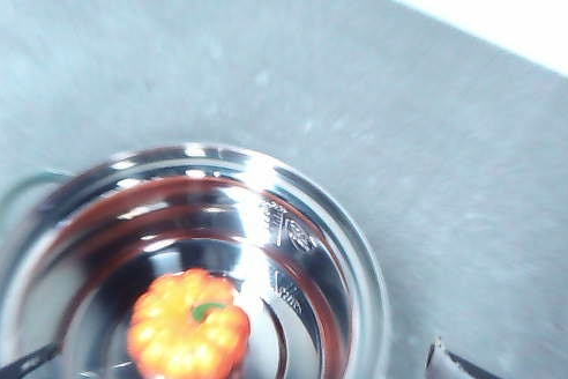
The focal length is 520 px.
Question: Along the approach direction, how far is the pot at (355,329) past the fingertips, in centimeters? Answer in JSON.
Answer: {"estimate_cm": 15.4}

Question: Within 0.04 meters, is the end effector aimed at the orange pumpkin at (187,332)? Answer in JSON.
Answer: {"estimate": false}

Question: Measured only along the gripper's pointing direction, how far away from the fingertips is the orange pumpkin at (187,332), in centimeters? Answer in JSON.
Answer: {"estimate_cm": 17.1}

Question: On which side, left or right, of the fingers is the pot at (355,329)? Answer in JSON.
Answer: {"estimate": "right"}

